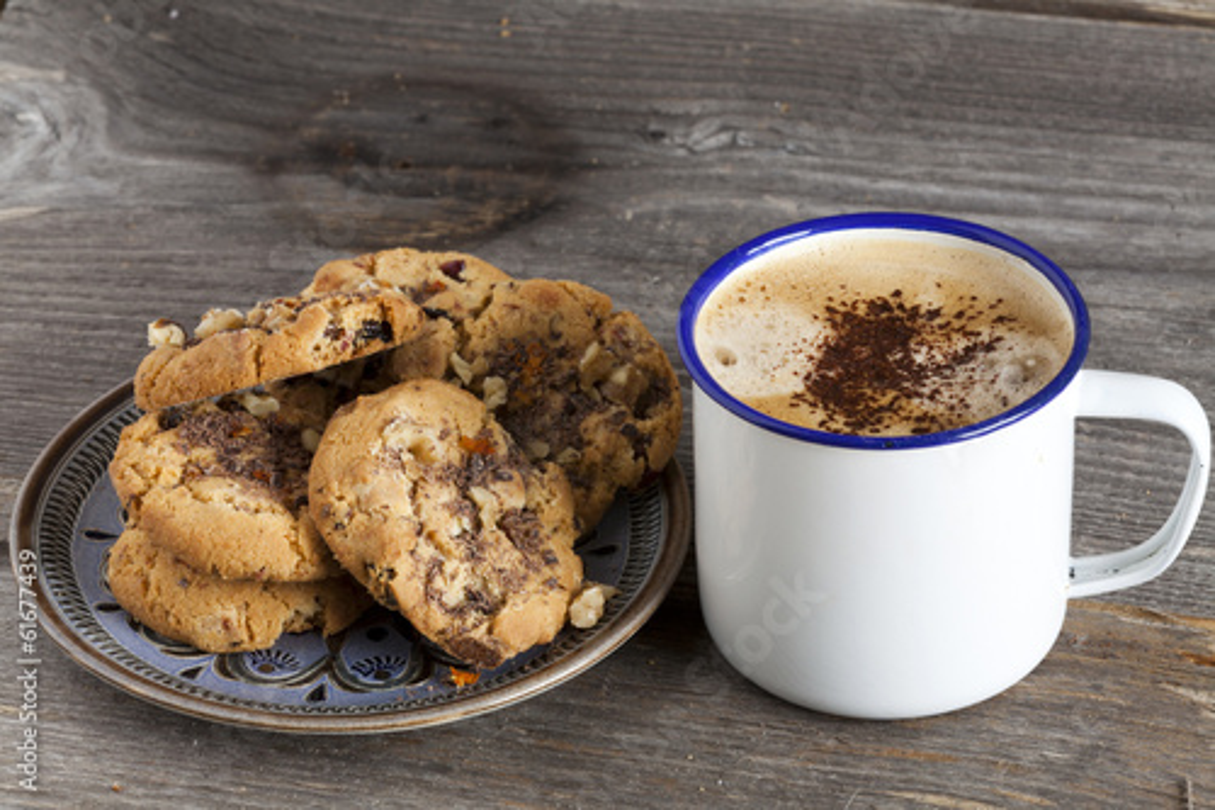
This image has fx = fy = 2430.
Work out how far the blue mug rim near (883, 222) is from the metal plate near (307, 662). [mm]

153 mm.

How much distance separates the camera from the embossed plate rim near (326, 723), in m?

0.483 m.

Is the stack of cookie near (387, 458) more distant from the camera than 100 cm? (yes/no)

No.

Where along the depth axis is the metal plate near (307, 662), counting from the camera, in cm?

50.7 cm.

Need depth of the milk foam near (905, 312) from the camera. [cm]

50.7 cm.

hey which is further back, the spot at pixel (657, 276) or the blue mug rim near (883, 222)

The spot at pixel (657, 276).

